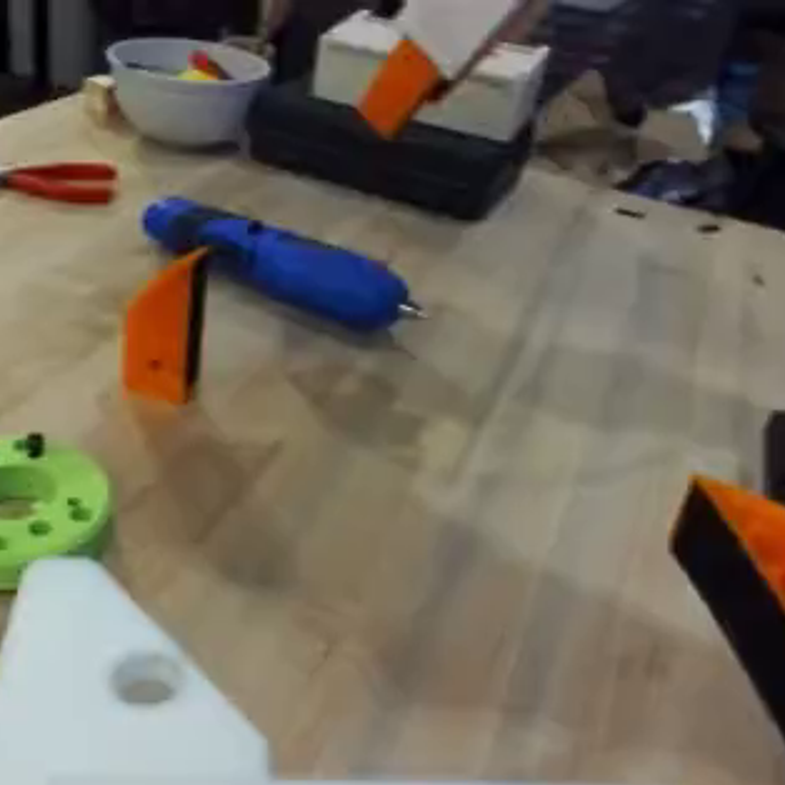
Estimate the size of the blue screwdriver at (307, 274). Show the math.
Real span ≈ 21.1 cm
Opposite edges: (145, 213), (421, 317)
Span in the image = √((421 - 145)² + (317 - 213)²) = 295 px
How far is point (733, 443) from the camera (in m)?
0.54
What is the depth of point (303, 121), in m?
0.81
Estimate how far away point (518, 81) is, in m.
0.76
